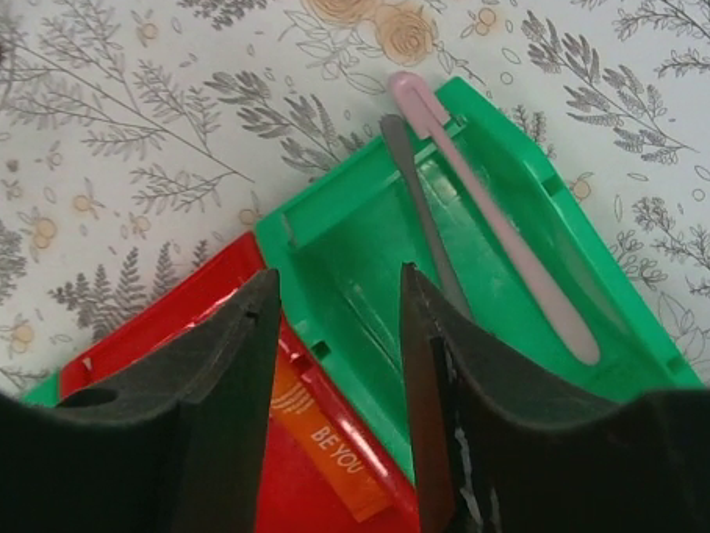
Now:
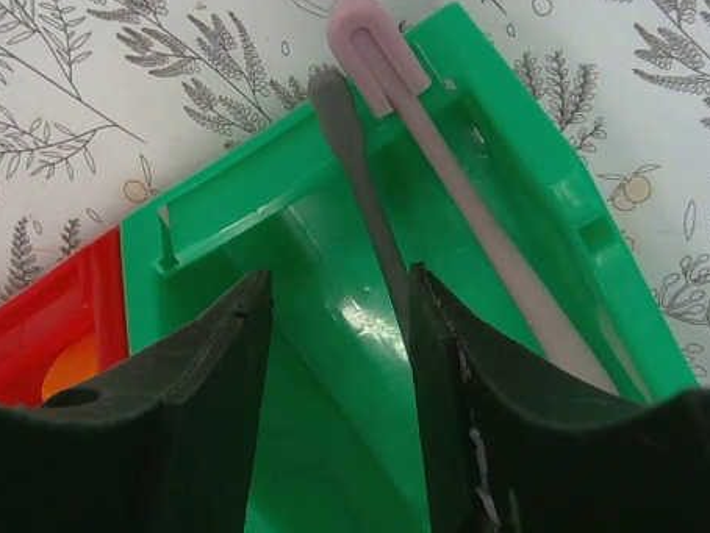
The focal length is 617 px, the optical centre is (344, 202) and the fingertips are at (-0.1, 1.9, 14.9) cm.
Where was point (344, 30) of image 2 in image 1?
[402, 89]
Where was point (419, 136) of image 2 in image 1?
[447, 152]
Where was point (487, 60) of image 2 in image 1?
[483, 106]
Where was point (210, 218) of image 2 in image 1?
[314, 216]
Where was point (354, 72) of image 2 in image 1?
[408, 115]
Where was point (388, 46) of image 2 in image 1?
[427, 98]
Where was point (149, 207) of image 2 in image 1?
[271, 215]
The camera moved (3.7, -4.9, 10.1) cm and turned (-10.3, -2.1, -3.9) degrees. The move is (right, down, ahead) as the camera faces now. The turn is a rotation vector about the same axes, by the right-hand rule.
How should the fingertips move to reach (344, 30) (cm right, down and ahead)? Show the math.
In image 1: (402, 89)
Lens distortion: small
Corrected for the turn = (402, 89) rotated by (10.3, 2.1, 3.9) degrees = (440, -26)
Parallax in x = 440 − 344 = 96 px
Pixels from centre = 440 − 344 = 96 px
Depth = (focal length × move right − pixels from centre × move ahead) ÷ parallax = (617 × 3.7 − 96 × 10.1) ÷ 96 = (2282.9 − 969.6) ÷ 96 = 1313.3 ÷ 96 = 13.7 cm
Right of the camera = (x − centre x) × depth ÷ focal length = (344 − 344) × 13.7 ÷ 617 = 0.0 cm
Down from the camera = (y − centre y) × depth ÷ focal length = (30 − 202) × 13.7 ÷ 617 = -3.8 cm
Offset = (right, down, depth) − fingertips = (0.0, -3.8, 13.7) − (-0.1, 1.9, 14.9) = (0.1, -5.7, -1.2) cm
If I closed now, would that point be between the fingertips? no
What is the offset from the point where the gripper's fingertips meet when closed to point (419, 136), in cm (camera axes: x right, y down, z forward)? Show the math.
In image 1: (447, 152)
Lens distortion: small
Corrected for the turn = (447, 152) rotated by (10.3, 2.1, 3.9) degrees = (481, 45)
Parallax in y = 45 − 136 = -91 px
Pixels from centre = 45 − 202 = -157 px
Depth = (focal length × move down − pixels from centre × move ahead) ÷ parallax = (617 × (-4.9) − (-157) × 10.1) ÷ (-91) = (-3023.3 − (-1585.7)) ÷ (-91) = -1437.6 ÷ (-91) = 15.8 cm
Right of the camera = (x − centre x) × depth ÷ focal length = (419 − 344) × 15.8 ÷ 617 = 1.9 cm
Down from the camera = (y − centre y) × depth ÷ focal length = (136 − 202) × 15.8 ÷ 617 = -1.7 cm
Offset = (right, down, depth) − fingertips = (1.9, -1.7, 15.8) − (-0.1, 1.9, 14.9) = (2.0, -3.6, 0.9) cm
If I closed now, would that point be between the fingertips? no
